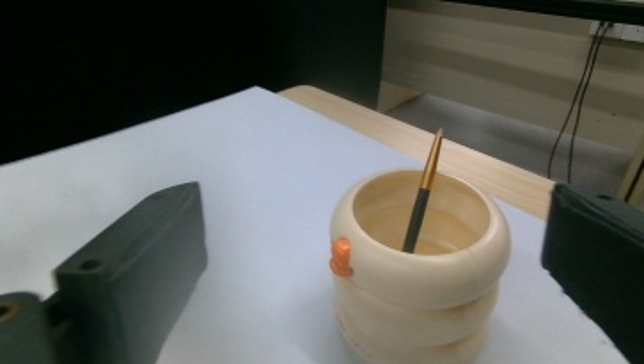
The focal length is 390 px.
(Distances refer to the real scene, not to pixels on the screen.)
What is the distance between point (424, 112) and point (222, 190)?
1.788m

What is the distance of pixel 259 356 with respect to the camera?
0.257 metres

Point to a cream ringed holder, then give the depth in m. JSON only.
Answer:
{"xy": [419, 272], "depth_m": 0.186}

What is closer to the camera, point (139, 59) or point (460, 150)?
point (460, 150)

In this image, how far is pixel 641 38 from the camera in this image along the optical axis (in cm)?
103.7

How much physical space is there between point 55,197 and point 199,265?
16.46 inches

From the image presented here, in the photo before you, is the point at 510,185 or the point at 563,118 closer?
the point at 510,185

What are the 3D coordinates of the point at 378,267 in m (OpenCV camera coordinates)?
(0.029, 0.043, 0.194)

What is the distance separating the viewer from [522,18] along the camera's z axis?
124.5cm

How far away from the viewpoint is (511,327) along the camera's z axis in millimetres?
260

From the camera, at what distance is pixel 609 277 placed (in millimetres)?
72

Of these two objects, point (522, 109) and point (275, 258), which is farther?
point (522, 109)

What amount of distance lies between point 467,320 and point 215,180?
0.309 metres

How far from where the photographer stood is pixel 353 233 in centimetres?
20.6

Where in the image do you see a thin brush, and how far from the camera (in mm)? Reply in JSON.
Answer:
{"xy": [423, 194], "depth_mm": 240}

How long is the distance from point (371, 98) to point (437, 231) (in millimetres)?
1247

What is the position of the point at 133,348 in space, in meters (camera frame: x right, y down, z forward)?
(-0.031, 0.028, 0.066)

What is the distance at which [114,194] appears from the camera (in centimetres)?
42.1

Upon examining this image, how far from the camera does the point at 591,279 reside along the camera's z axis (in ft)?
0.251
